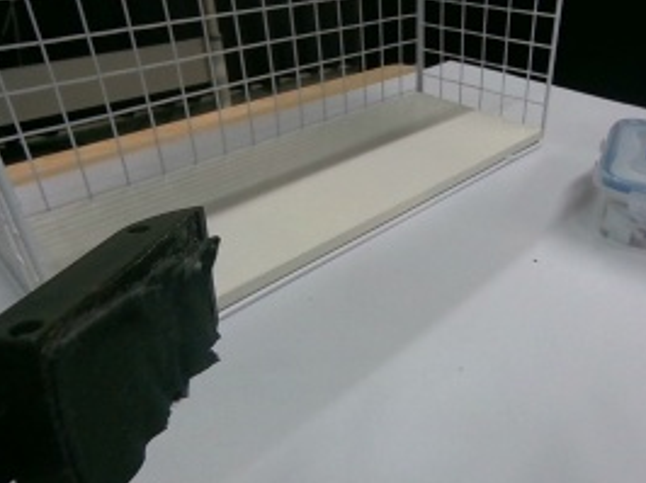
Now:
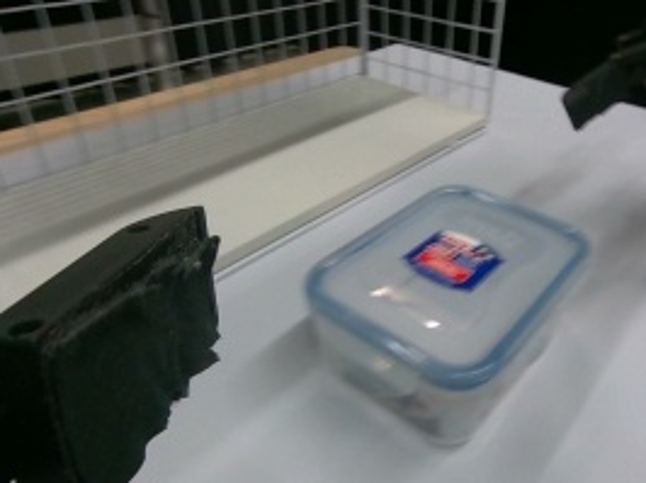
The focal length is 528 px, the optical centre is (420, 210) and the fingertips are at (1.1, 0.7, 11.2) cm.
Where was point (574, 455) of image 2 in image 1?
[616, 453]
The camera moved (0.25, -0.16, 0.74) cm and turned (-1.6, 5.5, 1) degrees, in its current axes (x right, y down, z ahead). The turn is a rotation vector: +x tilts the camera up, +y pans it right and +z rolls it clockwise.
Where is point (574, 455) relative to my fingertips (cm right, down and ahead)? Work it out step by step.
Same point in image 1: (616, 453)
Lens distortion: too large to triangulate
Estimated depth: about 21.4 cm
Right of the camera = (x - centre x) * depth / focal length = (574 - 420) * 21.4 / 528 = 6.2 cm
Down from the camera = (y - centre y) * depth / focal length = (455 - 210) * 21.4 / 528 = 9.9 cm
Offset = (right, down, depth) - fingertips = (6.2, 9.9, 21.4) - (1.1, 0.7, 11.2) = (5.1, 9.2, 10.2) cm
Is that point where the fingertips would close? no
